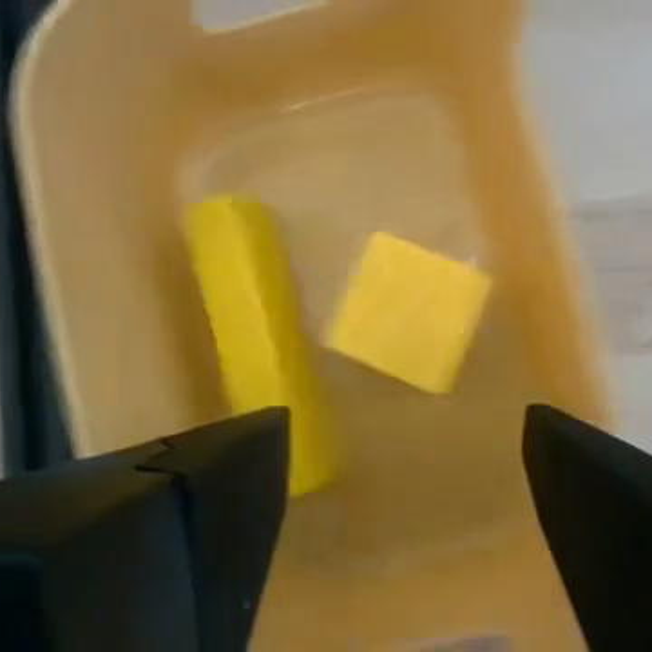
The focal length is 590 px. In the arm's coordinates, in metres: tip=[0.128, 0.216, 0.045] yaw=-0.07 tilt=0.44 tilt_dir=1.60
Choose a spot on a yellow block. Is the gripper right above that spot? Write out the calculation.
Yellow block: at (406, 319)
Spot straight below the gripper: (399, 417)
Gap right in the image ≈ 0.001 m
Gap up in the image ≈ 0.023 m
Image right, in the arm's axes = (cos(yaw), sin(yaw)) = (cos(-0.07), sin(-0.07)) = (0.998, -0.070)
Image up, in the arm's axes = (-sin(yaw), cos(yaw)) = (0.070, 0.998)
Move = gap right * image right + gap up * image up = 0.001 * (0.998, -0.070) + 0.023 * (0.070, 0.998) = (0.003, 0.023) m
New position = tip + move = (0.128, 0.216) + (0.003, 0.023) = (0.131, 0.239) m
Distance to move = sqrt(0.003^2 + 0.023^2) = 0.023 m
Lined up (within 0.02 m)? 0.023 >= 0.02, so no
